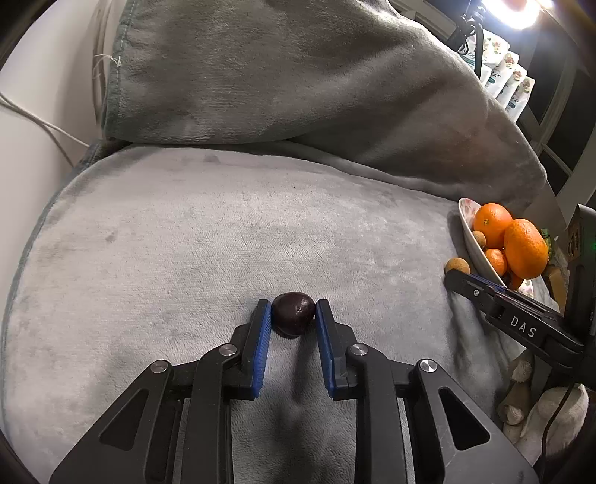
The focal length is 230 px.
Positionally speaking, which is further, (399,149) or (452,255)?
(399,149)

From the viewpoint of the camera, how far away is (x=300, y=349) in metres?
0.115

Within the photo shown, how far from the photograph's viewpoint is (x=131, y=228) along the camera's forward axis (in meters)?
0.126

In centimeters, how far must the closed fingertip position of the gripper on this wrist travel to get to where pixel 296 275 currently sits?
2.1

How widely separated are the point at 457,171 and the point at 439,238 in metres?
0.153

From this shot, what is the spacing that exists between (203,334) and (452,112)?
1.096ft

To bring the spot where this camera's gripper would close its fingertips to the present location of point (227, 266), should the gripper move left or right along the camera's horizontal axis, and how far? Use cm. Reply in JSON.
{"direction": "left", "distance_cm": 3.9}

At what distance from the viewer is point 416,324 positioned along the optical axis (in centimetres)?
14.2

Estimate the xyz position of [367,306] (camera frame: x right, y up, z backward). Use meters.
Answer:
(0.049, -0.039, -0.142)

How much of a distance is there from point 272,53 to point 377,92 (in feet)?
0.347

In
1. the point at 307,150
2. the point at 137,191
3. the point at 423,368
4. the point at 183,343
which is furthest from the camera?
the point at 307,150

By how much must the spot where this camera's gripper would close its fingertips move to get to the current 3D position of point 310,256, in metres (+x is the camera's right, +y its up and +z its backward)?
(0.011, 0.029, -0.024)

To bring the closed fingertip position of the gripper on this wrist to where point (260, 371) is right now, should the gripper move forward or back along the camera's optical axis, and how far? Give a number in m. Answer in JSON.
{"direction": "back", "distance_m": 0.055}

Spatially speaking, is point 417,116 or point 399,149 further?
point 399,149

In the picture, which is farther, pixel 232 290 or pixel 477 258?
pixel 477 258

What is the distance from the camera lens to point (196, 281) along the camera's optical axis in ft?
0.396

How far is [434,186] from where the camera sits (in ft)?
0.977

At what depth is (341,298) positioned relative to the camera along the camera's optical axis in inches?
5.54

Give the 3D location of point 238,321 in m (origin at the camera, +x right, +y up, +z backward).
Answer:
(-0.029, -0.039, -0.115)

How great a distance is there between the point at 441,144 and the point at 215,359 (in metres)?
0.321

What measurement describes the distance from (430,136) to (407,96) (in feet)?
0.222

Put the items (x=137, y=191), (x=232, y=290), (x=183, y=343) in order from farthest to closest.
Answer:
1. (x=137, y=191)
2. (x=232, y=290)
3. (x=183, y=343)

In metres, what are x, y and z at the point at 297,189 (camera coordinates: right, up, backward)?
(0.004, 0.051, -0.195)

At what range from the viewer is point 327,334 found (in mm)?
90

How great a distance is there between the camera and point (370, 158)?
25.9 centimetres

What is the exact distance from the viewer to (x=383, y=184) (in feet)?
0.829

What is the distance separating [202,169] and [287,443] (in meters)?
0.205
